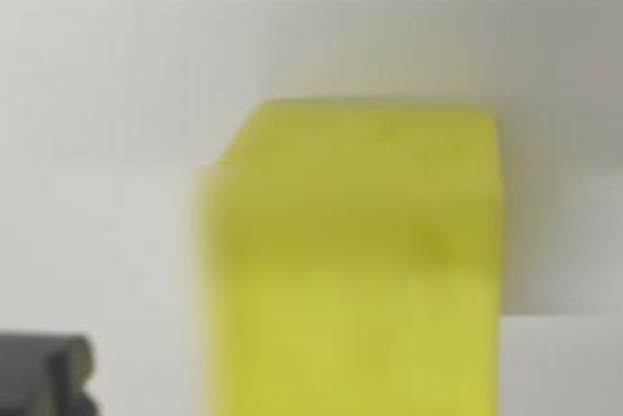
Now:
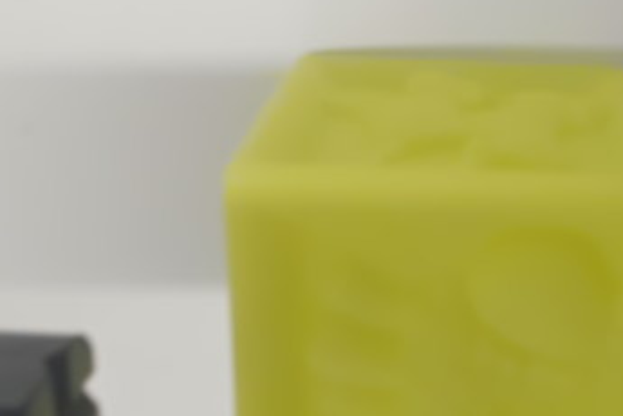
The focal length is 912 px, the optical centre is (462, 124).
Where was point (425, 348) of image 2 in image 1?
[327, 300]
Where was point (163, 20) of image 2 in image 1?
[157, 79]
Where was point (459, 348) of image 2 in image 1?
[349, 300]
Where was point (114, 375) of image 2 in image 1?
[124, 336]
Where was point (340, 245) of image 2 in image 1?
[270, 233]
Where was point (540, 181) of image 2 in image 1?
[399, 191]
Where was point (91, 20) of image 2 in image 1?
[106, 80]
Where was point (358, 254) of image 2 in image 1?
[281, 239]
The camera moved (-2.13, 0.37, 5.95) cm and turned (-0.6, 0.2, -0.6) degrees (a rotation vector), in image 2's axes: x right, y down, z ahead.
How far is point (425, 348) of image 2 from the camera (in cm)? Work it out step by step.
Same point in image 1: (327, 300)
Lens distortion: small
Corrected for the turn = (327, 300) rotated by (0.6, -0.2, 0.6) degrees = (322, 289)
Shift in x = 322 − 425 = -103 px
Pixels from centre = 322 − 462 = -140 px
Depth = (focal length × move right − pixels from centre × move ahead) / shift = (912 × (-2.13) − (-140) × 5.95) / (-103) = (-1942.56 − (-833)) / (-103) = -1109.56 / (-103) = 10.8 cm
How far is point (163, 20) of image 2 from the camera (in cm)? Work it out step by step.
Same point in image 1: (157, 79)
Lens distortion: small
Corrected for the turn = (157, 79) rotated by (0.6, -0.2, 0.6) degrees = (154, 66)
Shift in y = 66 − 20 = 46 px
Pixels from centre = 66 − 124 = -58 px
Depth = (focal length × move down − pixels from centre × move ahead) / shift = (912 × 0.37 − (-58) × 5.95) / 46 = (337.44 − (-345.1)) / 46 = 682.54 / 46 = 14.8 cm
